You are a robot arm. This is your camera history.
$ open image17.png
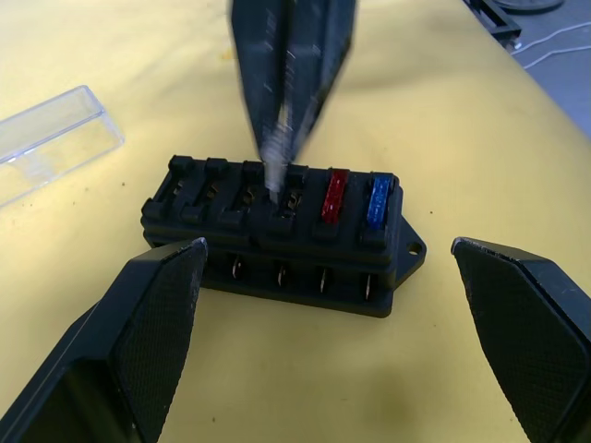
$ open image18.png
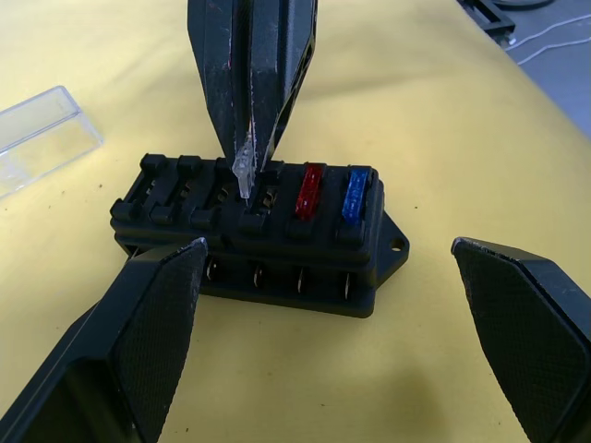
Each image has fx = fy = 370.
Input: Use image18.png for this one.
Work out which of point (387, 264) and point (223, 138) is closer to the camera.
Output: Measured from the camera, the closer of point (387, 264) and point (223, 138) is point (223, 138).
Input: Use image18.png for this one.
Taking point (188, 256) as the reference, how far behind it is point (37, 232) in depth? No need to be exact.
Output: Point (37, 232) is farther from the camera than point (188, 256) by 7 cm.
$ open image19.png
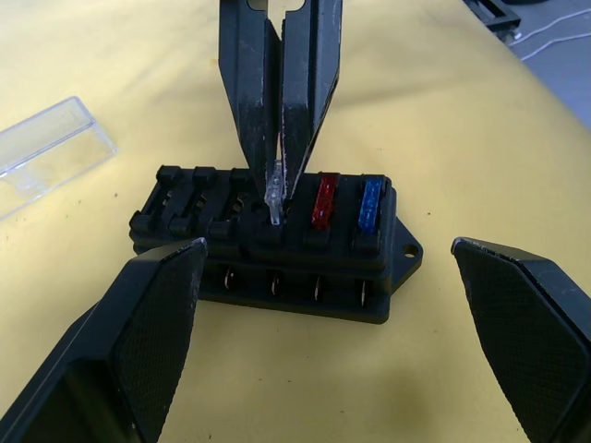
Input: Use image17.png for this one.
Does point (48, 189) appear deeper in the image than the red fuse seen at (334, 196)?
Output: yes
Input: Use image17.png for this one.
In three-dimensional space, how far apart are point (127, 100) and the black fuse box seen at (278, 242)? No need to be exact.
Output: The segment joining point (127, 100) and the black fuse box seen at (278, 242) has a length of 16 cm.
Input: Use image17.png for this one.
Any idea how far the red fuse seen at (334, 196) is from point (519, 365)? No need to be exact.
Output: The straight-line distance between the red fuse seen at (334, 196) and point (519, 365) is 7 cm.
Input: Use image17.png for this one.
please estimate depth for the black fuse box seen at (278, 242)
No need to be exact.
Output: The distance between the camera and the black fuse box seen at (278, 242) comes out to 12 cm.
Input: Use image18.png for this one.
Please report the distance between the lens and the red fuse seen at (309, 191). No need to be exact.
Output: From the lens, the red fuse seen at (309, 191) is about 12 cm away.
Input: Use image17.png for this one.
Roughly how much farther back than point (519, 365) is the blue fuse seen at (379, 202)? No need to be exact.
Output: Compared with point (519, 365), the blue fuse seen at (379, 202) is farther from the lens by 5 cm.
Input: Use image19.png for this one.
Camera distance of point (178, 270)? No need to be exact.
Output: From the lens, point (178, 270) is about 8 cm away.
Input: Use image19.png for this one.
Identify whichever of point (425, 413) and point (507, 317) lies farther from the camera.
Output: Depth comparison of point (425, 413) and point (507, 317): the farther is point (425, 413).
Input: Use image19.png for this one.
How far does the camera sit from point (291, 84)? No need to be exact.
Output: Point (291, 84) lies at roughly 10 cm from the camera.
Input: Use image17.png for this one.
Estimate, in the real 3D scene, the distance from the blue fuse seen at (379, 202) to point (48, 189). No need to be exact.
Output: The 3D distance between the blue fuse seen at (379, 202) and point (48, 189) comes to 17 cm.
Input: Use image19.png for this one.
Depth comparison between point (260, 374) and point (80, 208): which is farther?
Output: Between point (260, 374) and point (80, 208), the greater distance from the camera belongs to point (80, 208).
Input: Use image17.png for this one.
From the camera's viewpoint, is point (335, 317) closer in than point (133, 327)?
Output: no
